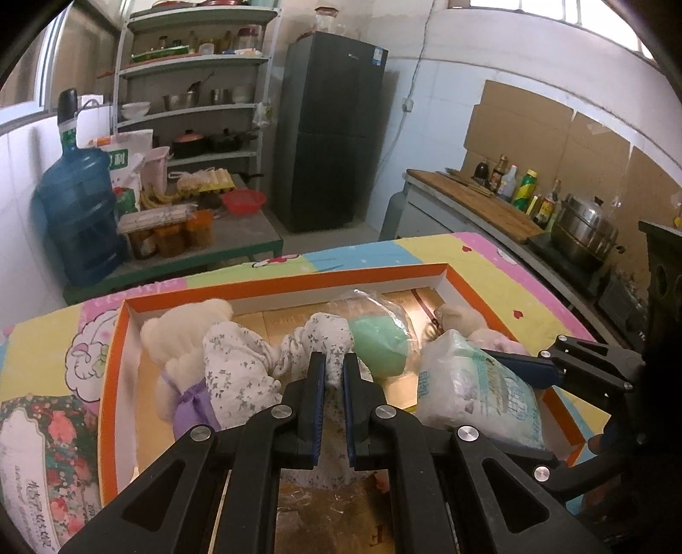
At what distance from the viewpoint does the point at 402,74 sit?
55.30 inches

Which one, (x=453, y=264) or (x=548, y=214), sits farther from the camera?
(x=548, y=214)

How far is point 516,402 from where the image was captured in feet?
0.313

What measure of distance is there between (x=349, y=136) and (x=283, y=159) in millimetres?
500

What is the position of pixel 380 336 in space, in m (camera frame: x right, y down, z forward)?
(0.026, 0.026, 0.152)

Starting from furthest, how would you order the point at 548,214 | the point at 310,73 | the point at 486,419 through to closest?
the point at 310,73 > the point at 548,214 > the point at 486,419

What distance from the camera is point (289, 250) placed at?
5.780 feet

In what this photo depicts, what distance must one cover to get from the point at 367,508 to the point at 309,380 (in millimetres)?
89

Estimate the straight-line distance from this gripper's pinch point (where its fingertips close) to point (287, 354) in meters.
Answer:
0.025

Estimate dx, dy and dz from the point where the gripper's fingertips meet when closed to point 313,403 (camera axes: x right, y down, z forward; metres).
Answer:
(-0.008, 0.003, -0.047)

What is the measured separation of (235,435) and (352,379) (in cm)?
4.9

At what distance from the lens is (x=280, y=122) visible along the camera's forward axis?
165.1 cm

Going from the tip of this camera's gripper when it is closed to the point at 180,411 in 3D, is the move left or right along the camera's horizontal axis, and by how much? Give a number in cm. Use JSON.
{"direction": "left", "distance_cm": 7.8}

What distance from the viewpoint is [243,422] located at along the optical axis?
95 millimetres

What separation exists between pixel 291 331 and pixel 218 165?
182.7cm

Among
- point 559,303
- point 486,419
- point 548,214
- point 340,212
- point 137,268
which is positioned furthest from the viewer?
point 340,212

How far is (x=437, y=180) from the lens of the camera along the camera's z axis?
1.001 meters

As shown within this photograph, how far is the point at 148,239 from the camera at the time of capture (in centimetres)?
65.0

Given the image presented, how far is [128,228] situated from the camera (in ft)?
1.977

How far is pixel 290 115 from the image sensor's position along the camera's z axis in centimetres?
147.4

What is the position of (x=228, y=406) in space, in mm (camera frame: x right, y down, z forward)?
(-44, 47, 95)

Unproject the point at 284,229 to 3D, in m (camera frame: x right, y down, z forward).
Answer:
(-0.394, -0.472, 1.958)

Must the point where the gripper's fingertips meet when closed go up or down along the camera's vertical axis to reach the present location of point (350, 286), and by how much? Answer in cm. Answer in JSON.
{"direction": "up", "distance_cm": 3.9}

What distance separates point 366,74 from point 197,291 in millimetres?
1849

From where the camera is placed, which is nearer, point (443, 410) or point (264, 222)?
point (443, 410)

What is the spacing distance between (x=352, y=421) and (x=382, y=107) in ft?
7.305

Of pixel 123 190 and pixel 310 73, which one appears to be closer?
pixel 123 190
